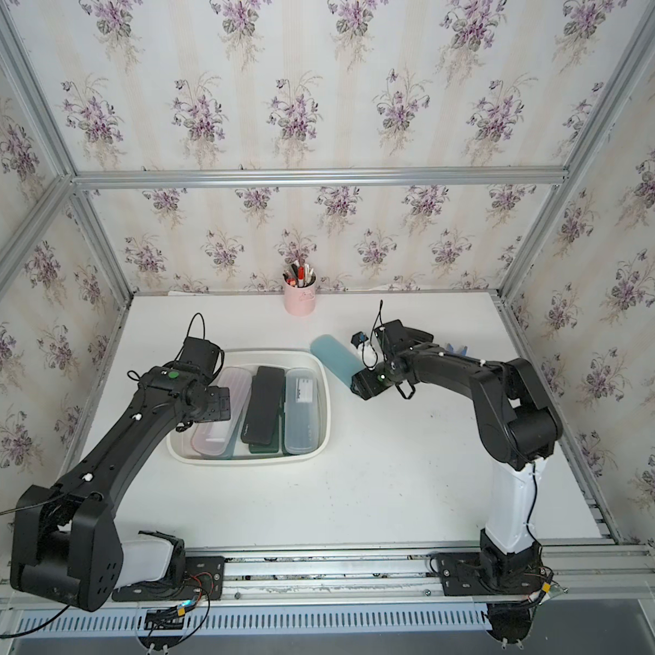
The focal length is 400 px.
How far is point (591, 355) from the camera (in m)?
0.937
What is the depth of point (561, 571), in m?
0.770
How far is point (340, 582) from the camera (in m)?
0.749
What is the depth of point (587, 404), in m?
0.949
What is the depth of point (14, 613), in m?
0.712
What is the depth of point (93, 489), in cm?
42.8
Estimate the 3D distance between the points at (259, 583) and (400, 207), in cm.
93.1
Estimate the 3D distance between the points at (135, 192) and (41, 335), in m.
0.411
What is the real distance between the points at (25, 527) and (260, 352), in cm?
62.9
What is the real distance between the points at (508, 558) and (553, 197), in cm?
85.1
